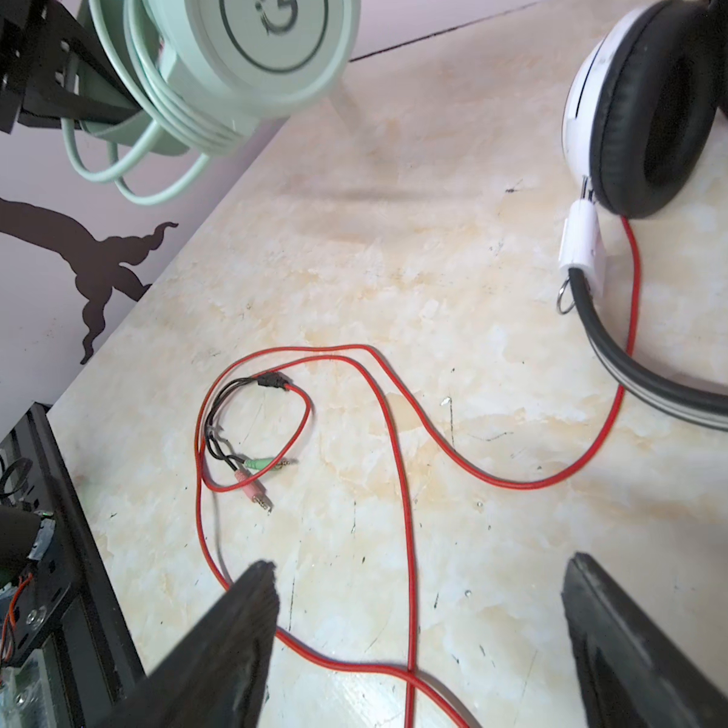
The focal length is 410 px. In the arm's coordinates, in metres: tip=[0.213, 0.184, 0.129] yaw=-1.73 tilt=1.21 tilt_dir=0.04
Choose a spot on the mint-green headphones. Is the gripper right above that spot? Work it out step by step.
Mint-green headphones: at (258, 38)
Going straight down, the gripper lands at: (542, 635)
Gap right in the image: about -0.048 m
Gap up in the image: about 0.213 m
Image right, in the arm's axes = (cos(yaw), sin(yaw)) = (cos(-1.73), sin(-1.73)) = (-0.159, -0.987)
Image up, in the arm's axes = (-sin(yaw), cos(yaw)) = (0.987, -0.159)
Move = gap right * image right + gap up * image up = -0.048 * (-0.159, -0.987) + 0.213 * (0.987, -0.159) = (0.218, 0.014) m
New position = tip + move = (0.213, 0.184) + (0.218, 0.014) = (0.431, 0.198) m
Length of the move = sqrt(0.218^2 + 0.014^2) = 0.218 m
Lined up (within 0.02 m)? 0.218 >= 0.02, so no
